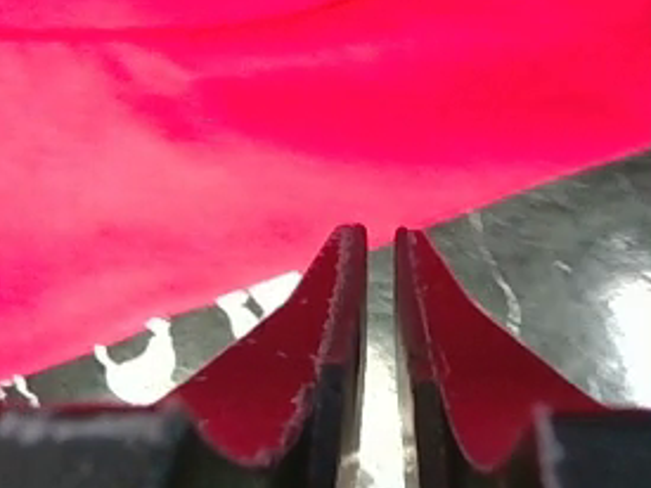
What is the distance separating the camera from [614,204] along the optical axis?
19.2 cm

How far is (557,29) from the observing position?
161 mm

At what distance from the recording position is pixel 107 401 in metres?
0.256

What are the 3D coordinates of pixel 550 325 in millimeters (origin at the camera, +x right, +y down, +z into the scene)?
(52, 19, 215)

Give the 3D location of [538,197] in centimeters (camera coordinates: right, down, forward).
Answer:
(4.5, -1.0, 19.4)

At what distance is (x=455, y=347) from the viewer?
0.099 metres

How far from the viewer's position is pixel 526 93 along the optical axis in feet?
0.558

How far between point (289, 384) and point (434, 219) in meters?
0.102

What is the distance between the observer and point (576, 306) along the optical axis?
21.1 cm

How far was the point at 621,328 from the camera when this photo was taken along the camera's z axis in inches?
8.38

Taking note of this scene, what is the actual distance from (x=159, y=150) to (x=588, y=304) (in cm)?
10.1

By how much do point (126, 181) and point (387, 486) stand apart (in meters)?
0.117

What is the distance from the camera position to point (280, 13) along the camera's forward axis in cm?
16.6

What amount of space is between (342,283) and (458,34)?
0.212 feet

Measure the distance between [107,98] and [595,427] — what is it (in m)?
0.155

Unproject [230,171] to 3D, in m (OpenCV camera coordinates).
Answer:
(-0.019, -0.015, 0.185)

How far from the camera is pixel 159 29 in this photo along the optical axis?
6.78 inches
